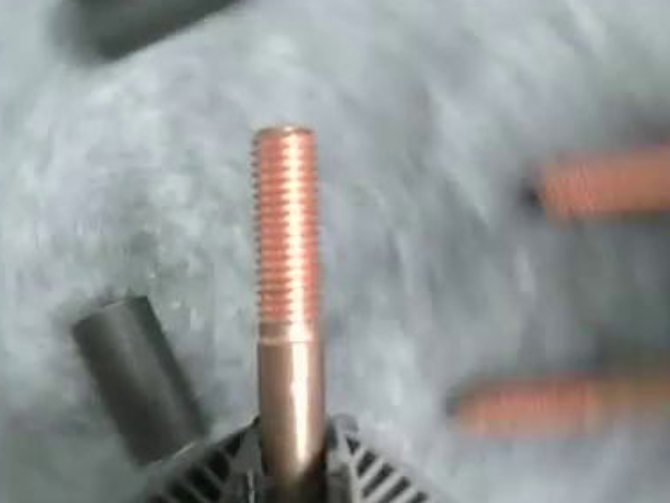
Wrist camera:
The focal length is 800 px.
Between the bolt at 285,249 and pixel 375,274, the one lying at greater depth is pixel 375,274.
Looking at pixel 271,155 and pixel 6,114, the camera sits closer to pixel 271,155.
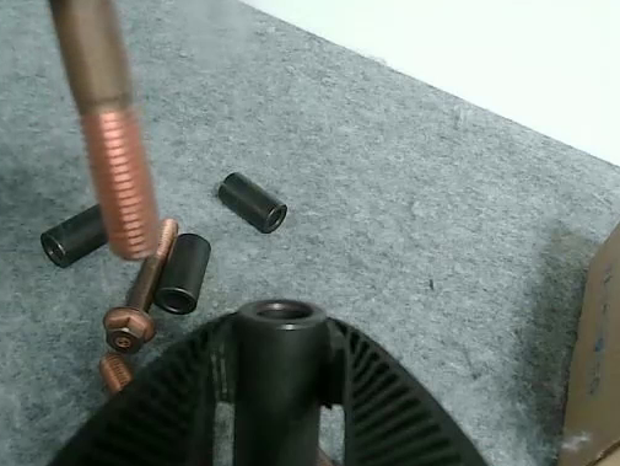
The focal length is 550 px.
Between pixel 469,6 and pixel 341,160, the one lying at greater depth is pixel 469,6.
Looking at pixel 128,208 and pixel 424,327, the camera sits closer to pixel 128,208.
